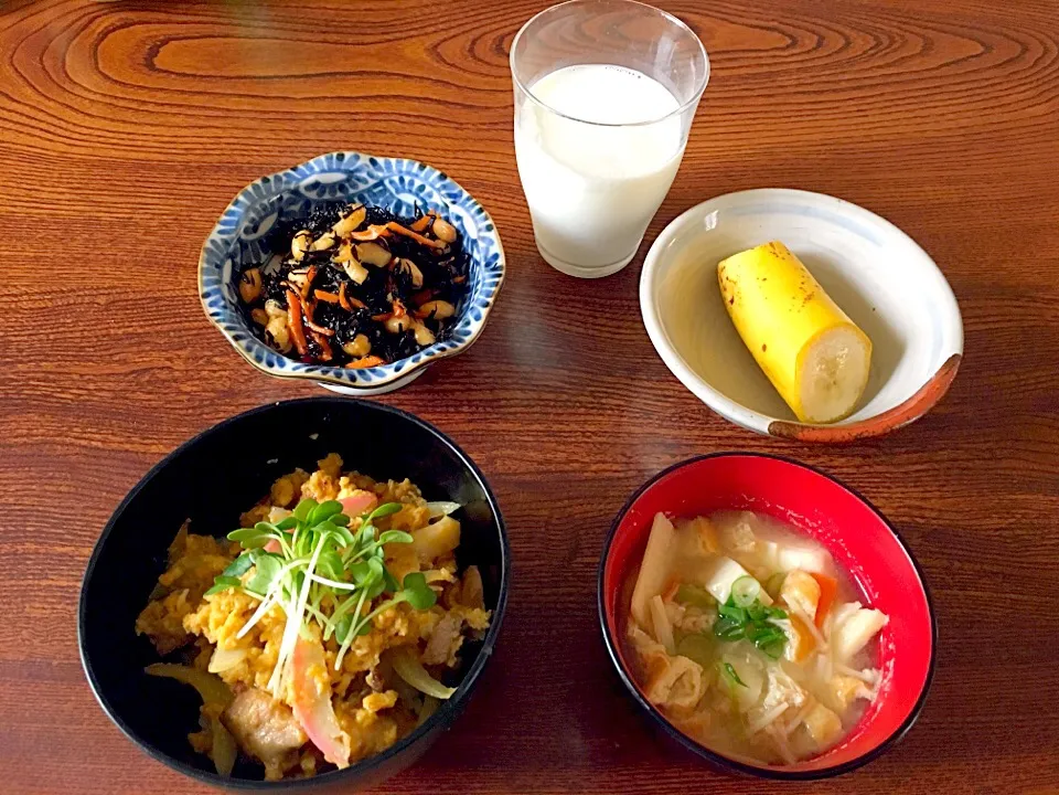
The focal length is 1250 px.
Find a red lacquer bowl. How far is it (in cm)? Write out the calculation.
Position in the image: (847, 549)
Endpoints: (652, 479), (927, 688)
Size in the image = √((927 − 652)² + (688 − 479)²) = 345 px
Physical size ≈ 11.2 cm
Distance = focal length × physical size ÷ size in the image = 1250 × 11.2 ÷ 345 = 40.6 cm
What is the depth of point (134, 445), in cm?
45.8
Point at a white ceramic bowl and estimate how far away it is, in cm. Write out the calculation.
Position in the image: (849, 279)
Endpoints: (642, 273), (962, 343)
Size in the image = √((962 − 642)² + (343 − 273)²) = 328 px
Physical size ≈ 12.9 cm
Distance = focal length × physical size ÷ size in the image = 1250 × 12.9 ÷ 328 = 49.2 cm
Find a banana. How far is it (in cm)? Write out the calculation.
Position in the image: (797, 331)
Endpoints: (741, 252), (852, 411)
Size in the image = √((852 − 741)² + (411 − 252)²) = 194 px
Physical size ≈ 7.3 cm
Distance = focal length × physical size ÷ size in the image = 1250 × 7.3 ÷ 194 = 47.0 cm
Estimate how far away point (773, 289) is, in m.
0.473
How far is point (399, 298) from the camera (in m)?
0.474
